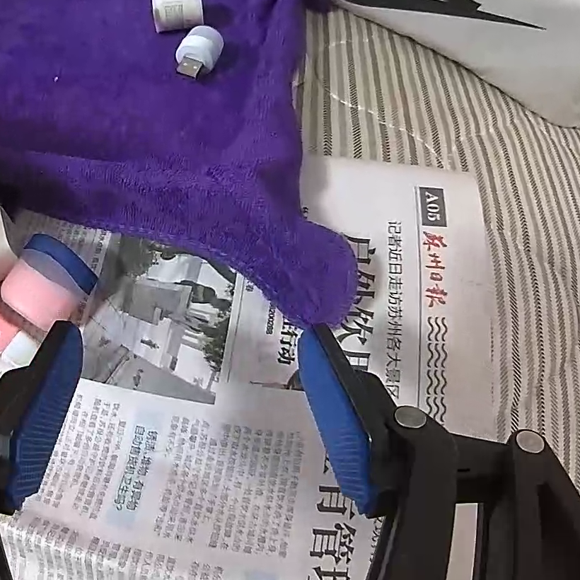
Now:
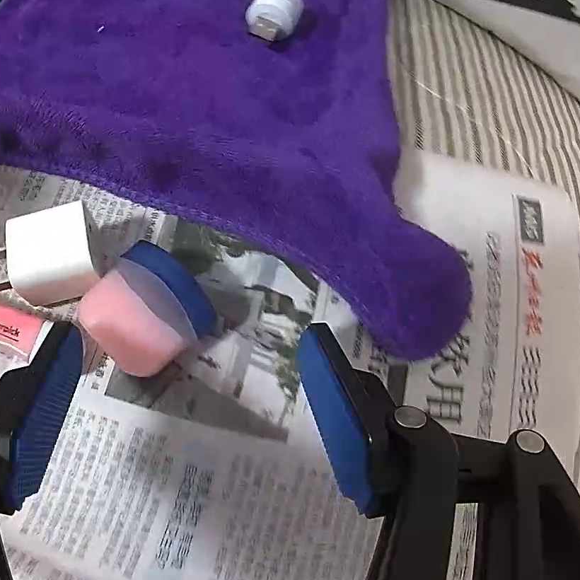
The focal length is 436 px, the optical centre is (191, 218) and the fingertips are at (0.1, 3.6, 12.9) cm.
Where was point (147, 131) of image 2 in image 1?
[86, 169]
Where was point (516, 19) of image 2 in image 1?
[428, 22]
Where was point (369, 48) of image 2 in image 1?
[277, 74]
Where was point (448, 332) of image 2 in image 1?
[346, 309]
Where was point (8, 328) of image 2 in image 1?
out of view
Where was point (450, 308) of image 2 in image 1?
[345, 289]
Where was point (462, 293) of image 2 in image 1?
[354, 276]
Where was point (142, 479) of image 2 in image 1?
[102, 440]
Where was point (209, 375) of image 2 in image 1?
[149, 354]
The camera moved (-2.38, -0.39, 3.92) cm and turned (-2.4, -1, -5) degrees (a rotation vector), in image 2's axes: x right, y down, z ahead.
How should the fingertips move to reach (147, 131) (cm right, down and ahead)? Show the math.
Same point in image 1: (86, 169)
Lens distortion: small
With the camera's turn undone = (86, 169) rotated by (2.4, 1, 5) degrees = (99, 142)
Shift in x = 99 - 147 = -48 px
Pixels from centre = 99 - 191 = -92 px
Depth = (focal length · move right - pixels from centre · move ahead) / shift = (436 · (-2.38) - (-92) · 3.92) / (-48) = (-1037.68 - (-360.64)) / (-48) = -677.04 / (-48) = 14.1 cm
Right of the camera = (x - centre x) · depth / focal length = (147 - 191) · 14.1 / 436 = -1.4 cm
Down from the camera = (y - centre y) · depth / focal length = (131 - 218) · 14.1 / 436 = -2.8 cm
From the fingertips = (right, down, depth) - fingertips = (-1.4, -2.8, 14.1) - (0.1, 3.6, 12.9) = (-1.5, -6.4, 1.2) cm
Between the fingers? no
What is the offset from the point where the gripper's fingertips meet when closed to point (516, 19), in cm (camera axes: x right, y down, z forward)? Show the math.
Same point in image 1: (428, 22)
Lens distortion: too large to triangulate
Depth ≈ 18.0 cm
Right of the camera ≈ 18.9 cm
Down from the camera ≈ -11.6 cm
From the fingertips = (right, down, depth) - fingertips = (18.9, -11.6, 18.0) - (0.1, 3.6, 12.9) = (18.8, -15.2, 5.1) cm
Between the fingers? no
